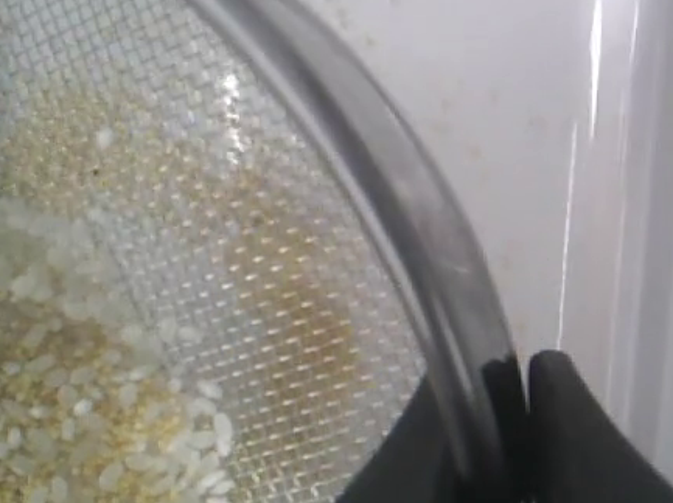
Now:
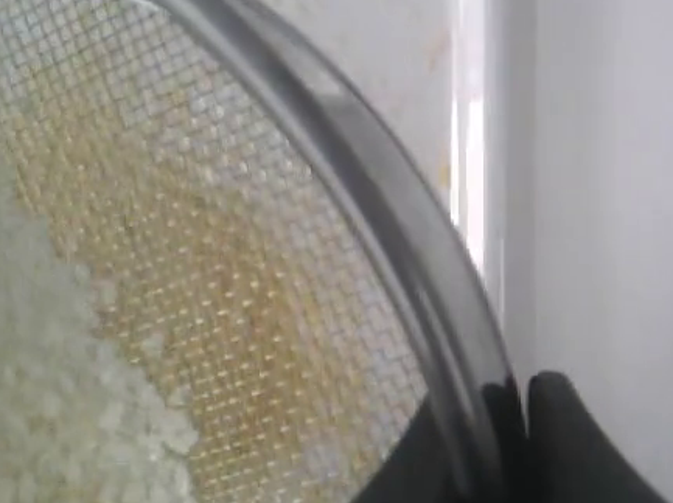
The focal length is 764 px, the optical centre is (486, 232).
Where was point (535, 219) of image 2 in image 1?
[661, 290]
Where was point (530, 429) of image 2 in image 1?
on the gripper
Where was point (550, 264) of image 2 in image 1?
out of view
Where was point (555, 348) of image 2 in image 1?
out of view
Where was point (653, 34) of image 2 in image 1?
out of view
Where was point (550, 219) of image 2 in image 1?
out of view
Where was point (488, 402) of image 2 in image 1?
on the gripper
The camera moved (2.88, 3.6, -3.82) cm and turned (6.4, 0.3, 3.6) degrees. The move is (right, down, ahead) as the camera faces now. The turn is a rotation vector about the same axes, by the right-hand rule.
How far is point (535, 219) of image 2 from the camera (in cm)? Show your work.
Same point in image 1: (661, 290)
Lens distortion: small
With the camera's turn undone = (661, 290) rotated by (-6.4, -0.3, -3.6) degrees = (665, 366)
Disparity in y = 366 − 219 = 147 px
Pixels from centre = 366 − 232 = 134 px
Depth = (focal length × move down − pixels from centre × move ahead) ÷ disparity = (764 × 3.6 − 134 × (-3.82)) ÷ 147 = (2750.4 − (-511.88)) ÷ 147 = 3262.28 ÷ 147 = 22.2 cm
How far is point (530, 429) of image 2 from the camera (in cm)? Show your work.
Same point in image 1: it moves with the camera, so can't triangulate
Estimated depth ≈ 9.8 cm
